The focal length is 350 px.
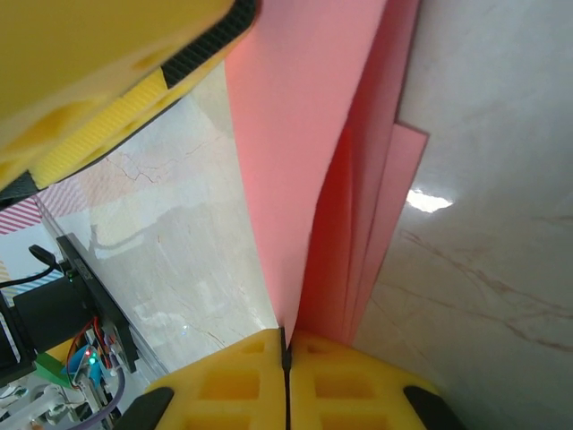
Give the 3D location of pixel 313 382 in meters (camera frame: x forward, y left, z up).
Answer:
(0.064, -0.006, -0.030)

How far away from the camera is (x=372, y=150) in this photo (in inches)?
2.16

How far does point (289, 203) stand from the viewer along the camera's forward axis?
0.074 m

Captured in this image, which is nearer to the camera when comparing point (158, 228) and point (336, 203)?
point (336, 203)

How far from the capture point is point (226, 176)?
0.092 metres

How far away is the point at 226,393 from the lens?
6.9cm

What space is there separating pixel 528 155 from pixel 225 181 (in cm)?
6.9

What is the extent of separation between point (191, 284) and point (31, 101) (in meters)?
0.120

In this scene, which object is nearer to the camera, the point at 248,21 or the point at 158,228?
the point at 248,21

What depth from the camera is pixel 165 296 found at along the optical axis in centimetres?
17.9

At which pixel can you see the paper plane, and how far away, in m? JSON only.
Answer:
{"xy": [295, 179], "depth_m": 0.070}

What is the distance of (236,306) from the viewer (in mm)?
116

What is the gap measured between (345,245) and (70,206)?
31.7 cm

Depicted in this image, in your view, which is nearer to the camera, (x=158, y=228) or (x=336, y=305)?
(x=336, y=305)

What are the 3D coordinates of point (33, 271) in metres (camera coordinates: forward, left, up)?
(0.599, 0.428, -0.096)

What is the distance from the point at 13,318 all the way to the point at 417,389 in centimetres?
38.1

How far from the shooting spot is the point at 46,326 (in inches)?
12.91

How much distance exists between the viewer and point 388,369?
0.221 feet
